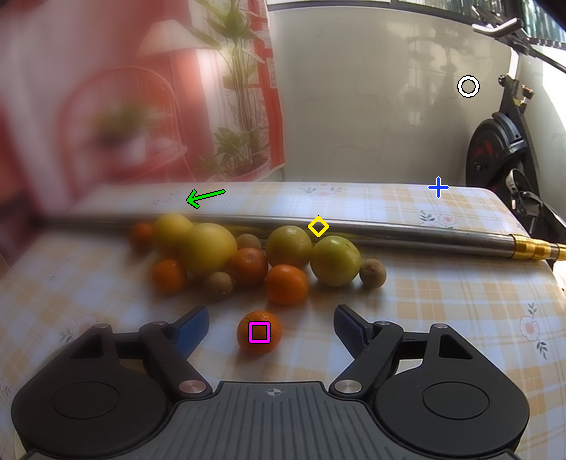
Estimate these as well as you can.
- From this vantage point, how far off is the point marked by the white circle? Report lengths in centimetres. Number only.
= 83.8
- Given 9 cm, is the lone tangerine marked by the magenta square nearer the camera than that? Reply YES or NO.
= NO.
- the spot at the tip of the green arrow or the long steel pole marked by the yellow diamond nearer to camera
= long steel pole marked by the yellow diamond
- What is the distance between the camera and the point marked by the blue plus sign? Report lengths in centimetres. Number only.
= 38.1
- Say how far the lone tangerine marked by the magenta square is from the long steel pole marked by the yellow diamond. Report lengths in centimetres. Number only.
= 14.0
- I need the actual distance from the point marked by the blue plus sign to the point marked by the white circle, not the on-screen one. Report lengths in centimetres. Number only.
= 106.8
